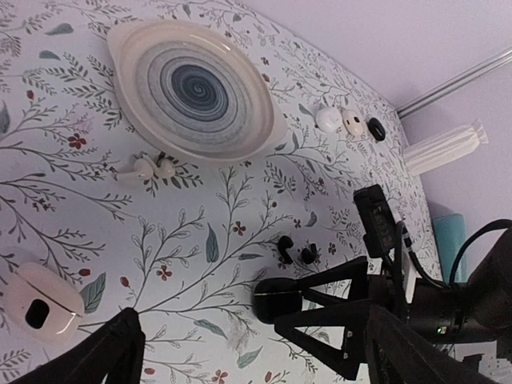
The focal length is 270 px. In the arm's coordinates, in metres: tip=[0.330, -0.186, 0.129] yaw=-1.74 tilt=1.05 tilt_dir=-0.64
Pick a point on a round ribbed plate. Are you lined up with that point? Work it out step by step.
Round ribbed plate: pixel (193, 94)
Going straight down, the gripper lands at: (152, 312)
Error right in the image ≈ 0.009 m
Error up in the image ≈ 0.208 m
Image right, in the arm's axes = (cos(yaw), sin(yaw)) = (cos(-1.74), sin(-1.74)) = (-0.168, -0.986)
Image up, in the arm's axes = (-sin(yaw), cos(yaw)) = (0.986, -0.168)
Move = error right · image right + error up · image up = 0.009 · (-0.168, -0.986) + 0.208 · (0.986, -0.168) = (0.204, -0.044) m
Goal = tip + move = (0.330, -0.186) + (0.204, -0.044) = (0.534, -0.230) m
Distance to move = √(0.204² + (-0.044)²) = 0.209 m
Lined up (within 0.02 m)? 0.209 ≥ 0.02, so no
